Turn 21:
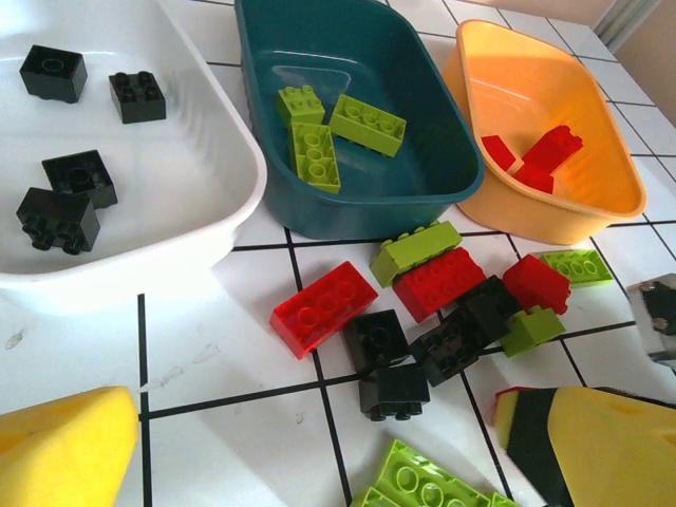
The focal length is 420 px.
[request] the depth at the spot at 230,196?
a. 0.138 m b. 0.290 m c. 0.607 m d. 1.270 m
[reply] b
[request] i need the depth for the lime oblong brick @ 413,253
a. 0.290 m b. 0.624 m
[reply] a
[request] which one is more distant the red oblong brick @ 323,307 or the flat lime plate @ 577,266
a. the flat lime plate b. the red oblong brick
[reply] a
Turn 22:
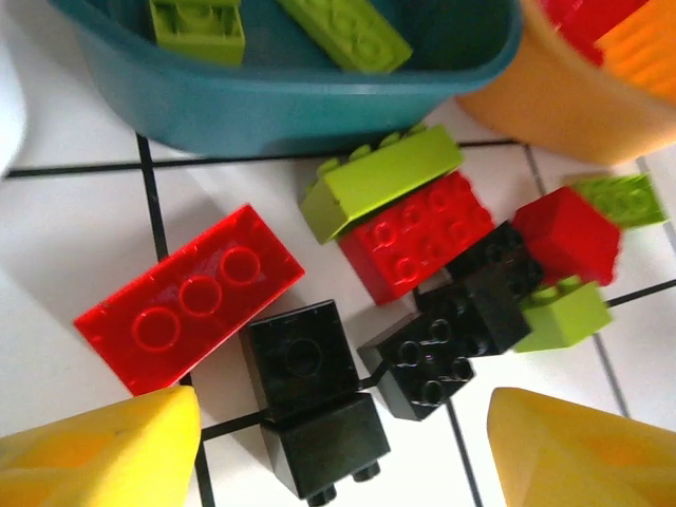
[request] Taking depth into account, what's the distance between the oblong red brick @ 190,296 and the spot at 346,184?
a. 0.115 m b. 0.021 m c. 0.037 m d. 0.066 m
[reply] d
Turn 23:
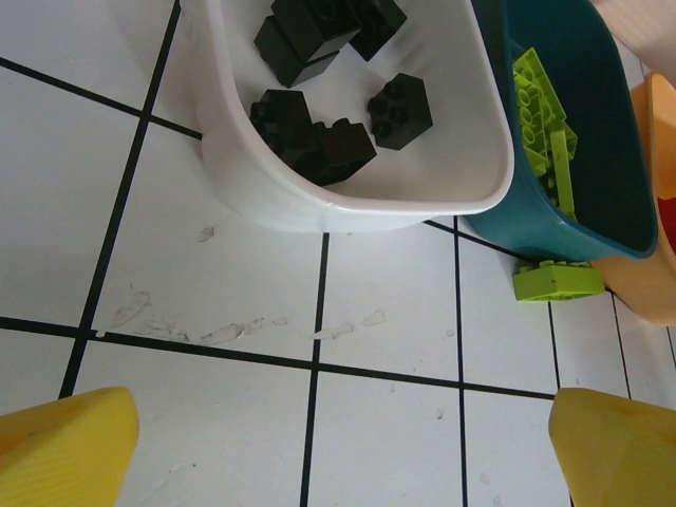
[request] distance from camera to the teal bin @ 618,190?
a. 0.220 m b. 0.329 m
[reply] b
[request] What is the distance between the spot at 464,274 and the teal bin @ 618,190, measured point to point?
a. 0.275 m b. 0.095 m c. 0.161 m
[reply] c
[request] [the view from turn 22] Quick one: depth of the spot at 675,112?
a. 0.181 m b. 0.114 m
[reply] a
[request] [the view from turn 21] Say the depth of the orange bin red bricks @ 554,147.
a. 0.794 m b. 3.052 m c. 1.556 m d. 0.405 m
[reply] d
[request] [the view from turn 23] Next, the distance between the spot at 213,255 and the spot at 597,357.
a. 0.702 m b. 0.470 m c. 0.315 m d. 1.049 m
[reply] c
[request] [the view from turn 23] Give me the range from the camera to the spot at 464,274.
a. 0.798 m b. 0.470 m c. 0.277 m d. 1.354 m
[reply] c
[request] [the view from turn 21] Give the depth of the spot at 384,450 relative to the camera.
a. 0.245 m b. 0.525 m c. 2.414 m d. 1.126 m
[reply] a
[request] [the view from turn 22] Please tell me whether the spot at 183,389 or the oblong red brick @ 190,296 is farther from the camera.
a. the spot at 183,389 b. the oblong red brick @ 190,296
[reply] b
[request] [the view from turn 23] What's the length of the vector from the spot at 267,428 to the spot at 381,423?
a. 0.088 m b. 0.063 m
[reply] b
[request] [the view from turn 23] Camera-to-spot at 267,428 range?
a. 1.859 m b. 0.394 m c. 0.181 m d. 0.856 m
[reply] c
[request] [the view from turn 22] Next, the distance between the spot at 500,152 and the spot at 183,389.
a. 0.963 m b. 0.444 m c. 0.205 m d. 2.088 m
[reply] c
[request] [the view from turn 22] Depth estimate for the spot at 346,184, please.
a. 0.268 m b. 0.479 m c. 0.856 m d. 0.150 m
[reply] d
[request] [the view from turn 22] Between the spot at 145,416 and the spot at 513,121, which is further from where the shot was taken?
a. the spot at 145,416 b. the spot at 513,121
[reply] b
